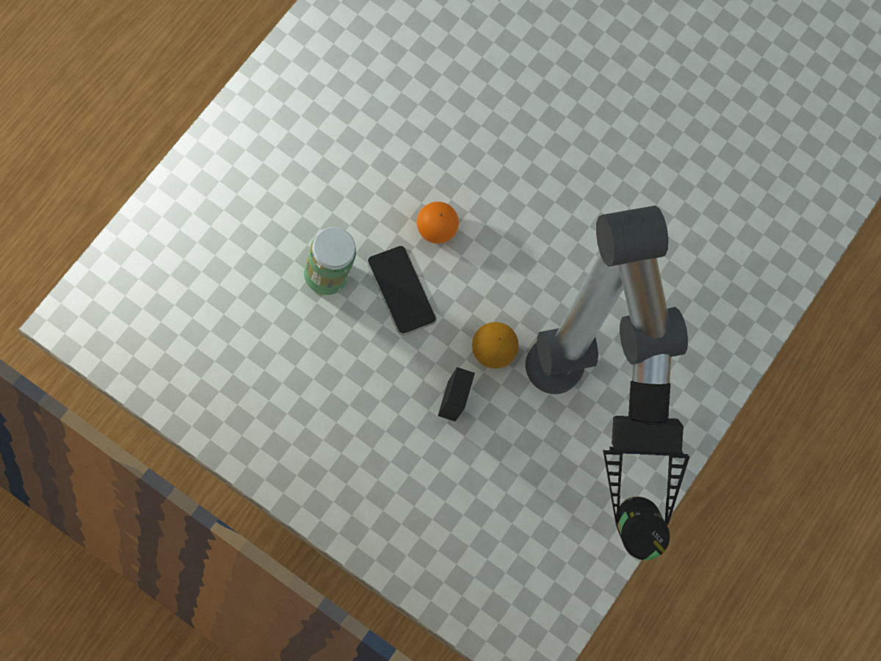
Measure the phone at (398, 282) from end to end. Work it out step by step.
True size ≈ 15.1 cm
Opposite edges: (384, 250), (418, 329)
Size in the image = √((418 − 384)² + (329 − 250)²) = 86 px
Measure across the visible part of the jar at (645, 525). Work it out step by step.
True size ≈ 6.8 cm
Opposite edges: (621, 538), (662, 517)
Size in the image = √((662 − 621)² + (538 − 517)²) = 46 px
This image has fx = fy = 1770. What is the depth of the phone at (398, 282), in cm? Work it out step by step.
Depth = focal length × true size ÷ size in the image = 1770 × 15.1 ÷ 86 = 310.8 cm
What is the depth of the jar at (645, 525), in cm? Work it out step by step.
Depth = focal length × true size ÷ size in the image = 1770 × 6.8 ÷ 46 = 261.7 cm
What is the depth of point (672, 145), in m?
3.23
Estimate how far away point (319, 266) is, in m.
2.92
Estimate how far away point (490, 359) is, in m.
2.99
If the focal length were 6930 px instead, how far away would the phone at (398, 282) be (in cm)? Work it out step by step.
Depth = focal length × true size ÷ size in the image = 6930 × 15.1 ÷ 86 = 1216.8 cm
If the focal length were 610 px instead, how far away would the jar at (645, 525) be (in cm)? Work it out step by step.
Depth = focal length × true size ÷ size in the image = 610 × 6.8 ÷ 46 = 90.2 cm
